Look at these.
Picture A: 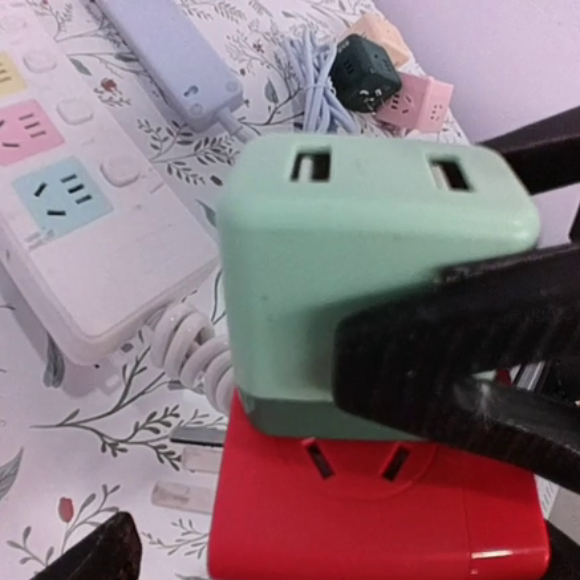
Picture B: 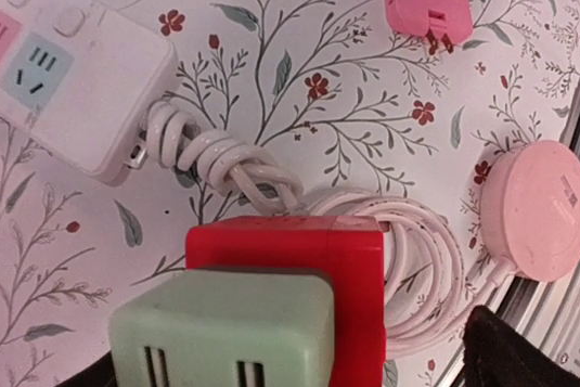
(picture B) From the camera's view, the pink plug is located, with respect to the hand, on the right.
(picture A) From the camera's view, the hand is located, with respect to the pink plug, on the left.
